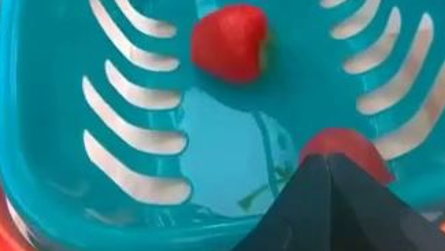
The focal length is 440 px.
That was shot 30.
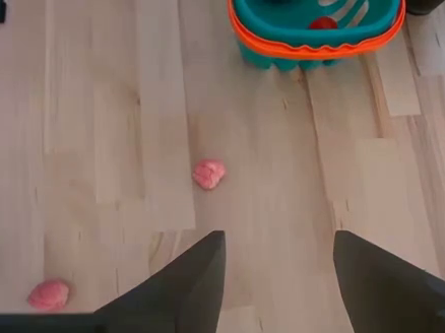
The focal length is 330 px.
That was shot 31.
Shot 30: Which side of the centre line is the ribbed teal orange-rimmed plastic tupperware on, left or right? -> Left
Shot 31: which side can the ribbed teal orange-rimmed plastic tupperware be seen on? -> Right
